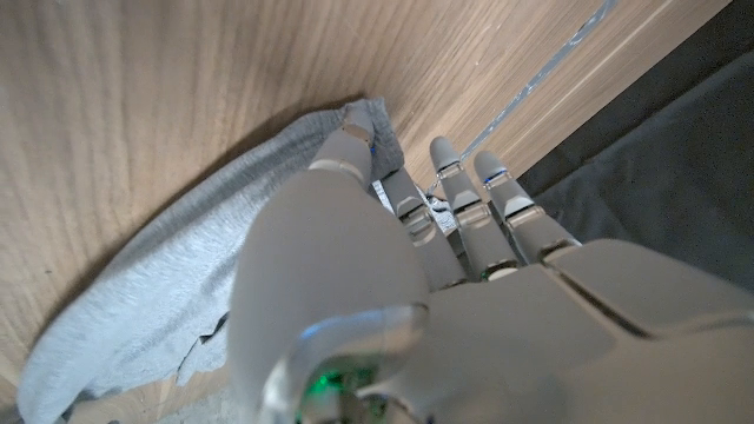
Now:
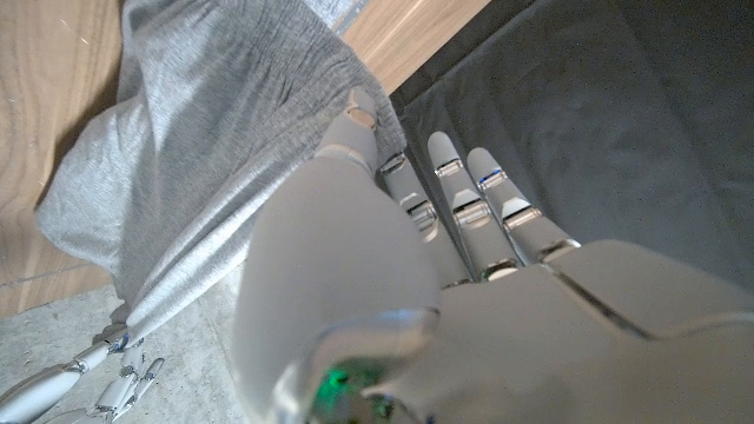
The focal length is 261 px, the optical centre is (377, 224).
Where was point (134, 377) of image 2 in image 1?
out of view
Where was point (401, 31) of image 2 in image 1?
[540, 127]
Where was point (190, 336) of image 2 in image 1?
out of view
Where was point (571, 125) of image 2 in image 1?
out of view
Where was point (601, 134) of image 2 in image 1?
out of view
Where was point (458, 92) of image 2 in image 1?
[624, 177]
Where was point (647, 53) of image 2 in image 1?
out of view
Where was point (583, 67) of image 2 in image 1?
out of view
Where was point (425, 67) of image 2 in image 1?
[561, 149]
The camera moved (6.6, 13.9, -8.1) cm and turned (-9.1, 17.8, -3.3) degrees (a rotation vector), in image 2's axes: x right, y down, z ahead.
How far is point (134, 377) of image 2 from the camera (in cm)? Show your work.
Same point in image 1: out of view, so can't triangulate
Depth by eye ~ 36.1 cm
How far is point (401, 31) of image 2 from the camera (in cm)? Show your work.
Same point in image 1: (540, 127)
Lens distortion: small, but non-square pixels can throw off triangulation
Depth by eye ~ 43.5 cm
